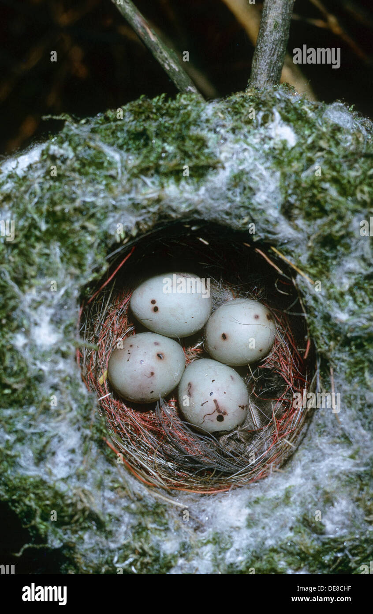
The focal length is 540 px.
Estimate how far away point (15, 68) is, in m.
0.143
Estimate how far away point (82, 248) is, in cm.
10.2
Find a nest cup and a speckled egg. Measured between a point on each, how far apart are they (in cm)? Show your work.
Nest cup: pixel (264, 378), depth ≈ 13.4 cm
Speckled egg: pixel (173, 304), depth ≈ 12.2 cm
Offset across the image ≈ 2.9 cm
Depth offset = 13.4 - 12.2 = 1.2 cm
Distance = √(offset across the image² + depth offset²) = √(2.9² + 1.2²) = 3.1 cm
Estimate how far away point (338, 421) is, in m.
0.106
